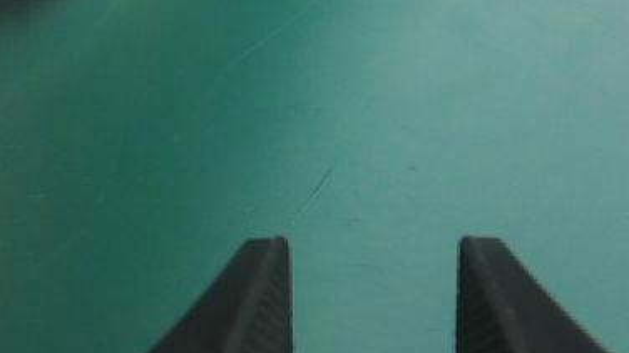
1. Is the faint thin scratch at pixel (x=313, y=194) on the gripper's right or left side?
Hmm, left.
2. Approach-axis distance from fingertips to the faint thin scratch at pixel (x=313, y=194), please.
198 millimetres along the approach axis.
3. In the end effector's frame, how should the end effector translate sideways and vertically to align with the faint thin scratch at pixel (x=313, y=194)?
It's 21 millimetres to the left and 91 millimetres down.
